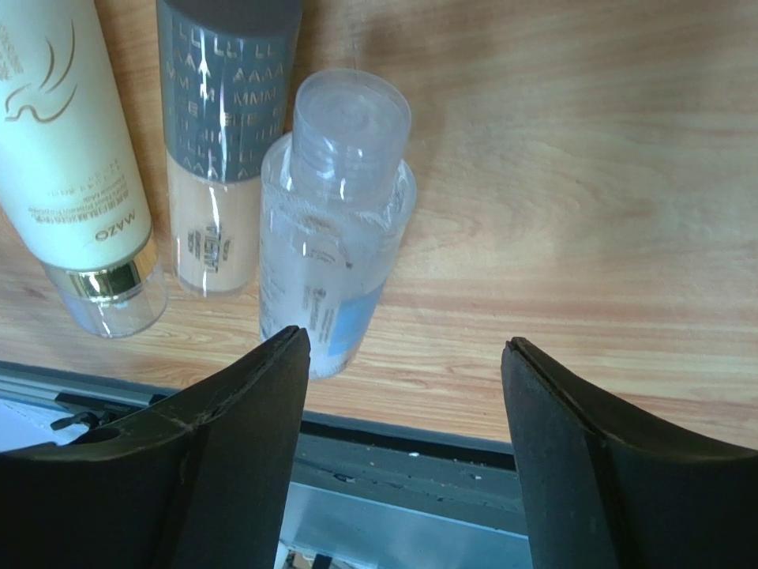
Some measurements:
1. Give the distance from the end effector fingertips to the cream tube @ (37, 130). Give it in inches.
4.5 in.
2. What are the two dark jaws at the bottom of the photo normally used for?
Gripping and picking up objects
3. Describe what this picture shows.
Three cosmetic-style containers lie side by side on a wood-grain surface, with the dark jaws of a gripper reaching in from the bottom edge.
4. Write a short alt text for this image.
A gripper's open jaws near three toiletry containers on a wood-grain tabletop.
